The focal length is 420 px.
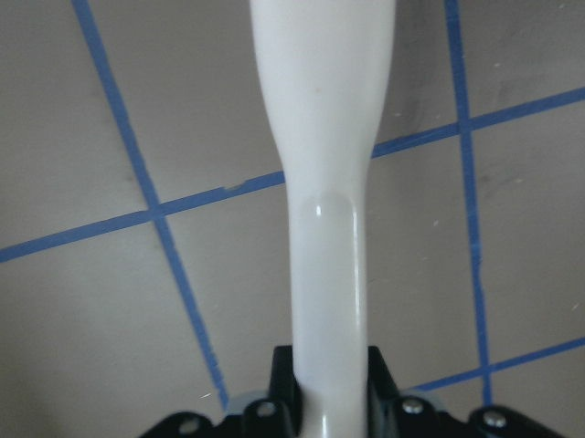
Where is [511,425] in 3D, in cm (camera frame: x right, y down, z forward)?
(5.2, 4.9, 10.1)

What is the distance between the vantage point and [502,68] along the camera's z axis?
12.41 inches

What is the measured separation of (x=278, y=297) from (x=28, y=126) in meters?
0.225

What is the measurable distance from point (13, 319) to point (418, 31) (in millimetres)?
382

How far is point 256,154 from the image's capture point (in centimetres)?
31.6

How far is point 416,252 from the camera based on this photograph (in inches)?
14.14

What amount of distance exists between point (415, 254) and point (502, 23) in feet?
0.609

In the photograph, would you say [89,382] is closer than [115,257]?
No

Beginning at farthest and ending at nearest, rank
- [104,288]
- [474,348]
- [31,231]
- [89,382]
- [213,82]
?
[474,348]
[89,382]
[104,288]
[31,231]
[213,82]

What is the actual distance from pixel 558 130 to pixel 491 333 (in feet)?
0.623

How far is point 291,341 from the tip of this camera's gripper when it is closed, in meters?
0.222

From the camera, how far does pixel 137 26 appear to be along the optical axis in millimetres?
279

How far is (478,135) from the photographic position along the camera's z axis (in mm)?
330

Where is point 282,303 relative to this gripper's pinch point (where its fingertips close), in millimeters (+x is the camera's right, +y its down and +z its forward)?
(-22, 13, 201)

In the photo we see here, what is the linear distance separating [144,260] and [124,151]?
87 mm

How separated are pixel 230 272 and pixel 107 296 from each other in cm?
10.1

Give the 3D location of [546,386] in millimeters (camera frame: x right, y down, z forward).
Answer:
(255, 168, 426)

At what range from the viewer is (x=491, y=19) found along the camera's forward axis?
302 mm

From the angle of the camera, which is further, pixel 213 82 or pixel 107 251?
pixel 107 251

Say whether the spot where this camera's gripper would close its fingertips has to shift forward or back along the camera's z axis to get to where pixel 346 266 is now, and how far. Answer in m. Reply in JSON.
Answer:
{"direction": "back", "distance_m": 0.031}

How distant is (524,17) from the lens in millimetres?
305

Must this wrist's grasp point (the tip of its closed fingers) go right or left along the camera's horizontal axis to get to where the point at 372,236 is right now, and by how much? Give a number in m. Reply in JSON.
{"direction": "right", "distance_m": 0.052}

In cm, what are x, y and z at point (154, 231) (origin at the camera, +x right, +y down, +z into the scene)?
(-10.7, 0.8, 32.8)

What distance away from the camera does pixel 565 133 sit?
13.30 inches

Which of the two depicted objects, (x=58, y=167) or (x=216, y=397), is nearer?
(x=58, y=167)

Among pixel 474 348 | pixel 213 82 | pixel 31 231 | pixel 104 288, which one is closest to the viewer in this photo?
pixel 213 82

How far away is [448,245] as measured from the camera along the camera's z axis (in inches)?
14.19
